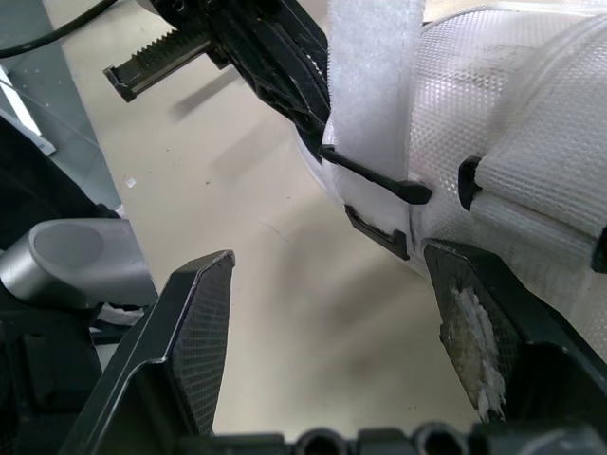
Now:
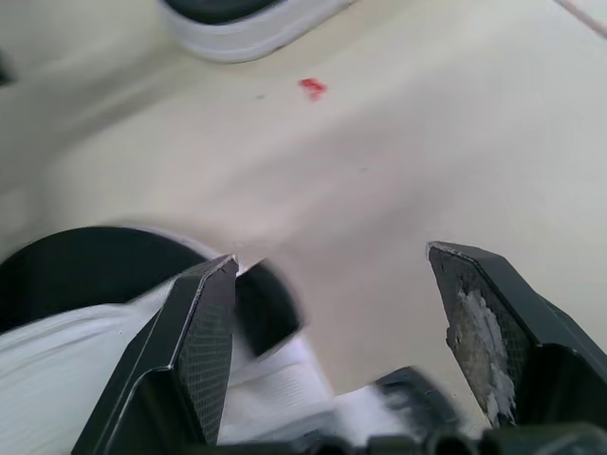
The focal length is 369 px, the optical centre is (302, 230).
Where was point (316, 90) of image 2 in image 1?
out of view
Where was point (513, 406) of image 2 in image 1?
on the gripper
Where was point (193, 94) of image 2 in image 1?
out of view
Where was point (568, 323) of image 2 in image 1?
on the gripper
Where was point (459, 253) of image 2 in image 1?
on the gripper
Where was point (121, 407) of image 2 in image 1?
on the gripper
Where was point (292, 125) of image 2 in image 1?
out of view
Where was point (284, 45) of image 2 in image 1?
out of view
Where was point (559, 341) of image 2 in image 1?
on the gripper
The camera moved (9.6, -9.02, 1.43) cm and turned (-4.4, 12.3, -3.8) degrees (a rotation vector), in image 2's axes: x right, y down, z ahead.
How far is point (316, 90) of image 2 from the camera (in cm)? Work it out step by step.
In image 1: out of view, so can't triangulate
Depth by eye ≈ 18.0 cm
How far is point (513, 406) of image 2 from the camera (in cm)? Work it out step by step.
In image 1: it moves with the camera, so can't triangulate
Depth by eye ≈ 6.6 cm
